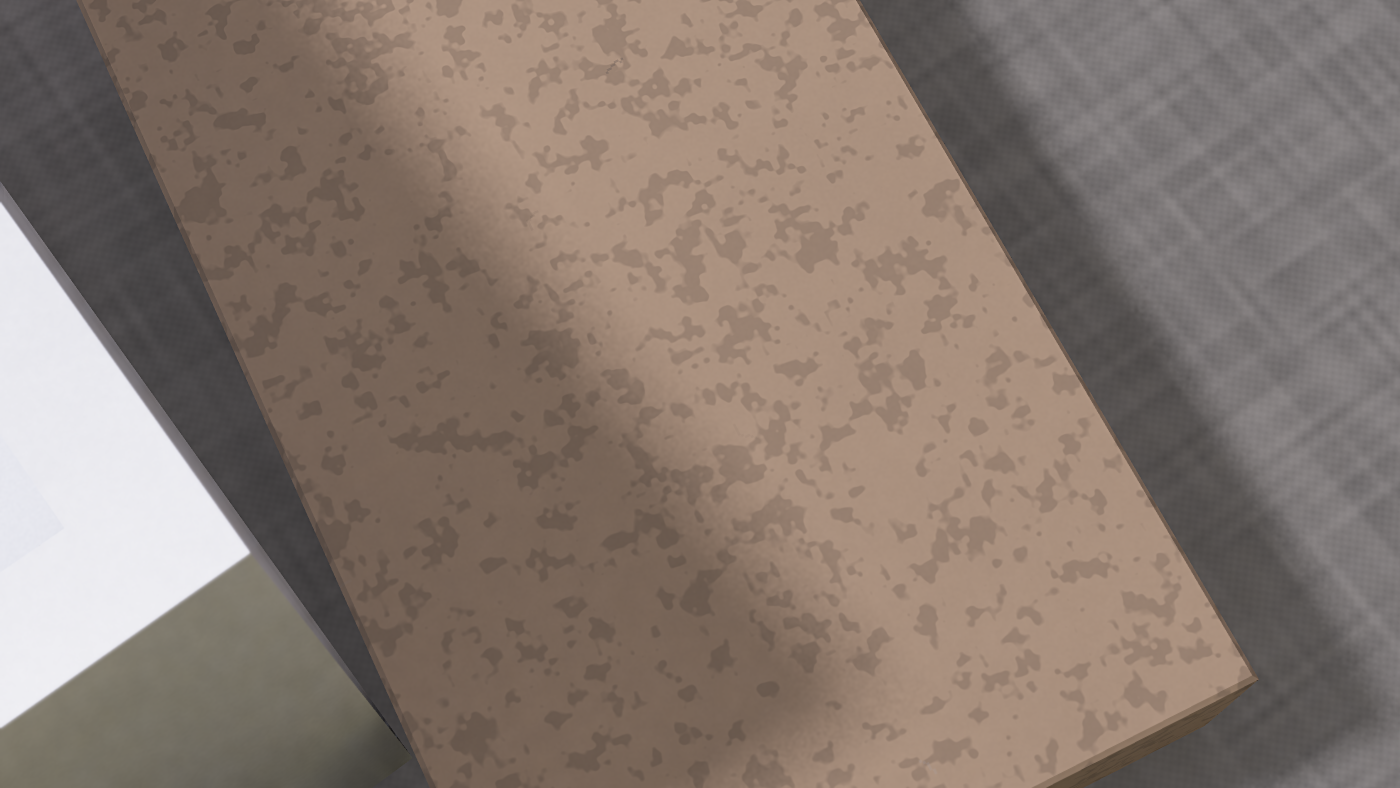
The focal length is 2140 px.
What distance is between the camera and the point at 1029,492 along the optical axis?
11.87 inches

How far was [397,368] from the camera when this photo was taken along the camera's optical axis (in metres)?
0.309

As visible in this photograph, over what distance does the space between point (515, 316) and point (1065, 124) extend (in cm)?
10.7

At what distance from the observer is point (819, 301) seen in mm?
311

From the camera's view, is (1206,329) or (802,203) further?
(1206,329)

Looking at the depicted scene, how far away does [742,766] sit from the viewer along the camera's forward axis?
289 mm

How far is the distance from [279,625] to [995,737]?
10.4 centimetres

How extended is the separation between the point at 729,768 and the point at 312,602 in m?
0.081

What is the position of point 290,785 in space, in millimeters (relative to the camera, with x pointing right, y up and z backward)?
(-56, -54, -293)

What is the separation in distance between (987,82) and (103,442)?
7.54 inches

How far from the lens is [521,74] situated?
0.324 meters

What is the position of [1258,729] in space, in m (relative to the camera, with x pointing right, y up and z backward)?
(0.085, -0.051, -0.327)

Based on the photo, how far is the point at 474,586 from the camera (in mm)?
298

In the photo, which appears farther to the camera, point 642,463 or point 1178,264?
point 1178,264

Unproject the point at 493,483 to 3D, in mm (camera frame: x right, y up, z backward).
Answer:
(-29, -13, -303)

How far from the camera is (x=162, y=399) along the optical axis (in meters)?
0.346

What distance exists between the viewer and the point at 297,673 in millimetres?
255

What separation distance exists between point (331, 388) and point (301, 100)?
0.153 feet

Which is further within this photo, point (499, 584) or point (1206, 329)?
point (1206, 329)

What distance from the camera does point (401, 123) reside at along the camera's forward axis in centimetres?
32.1

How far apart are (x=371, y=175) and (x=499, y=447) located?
47 millimetres
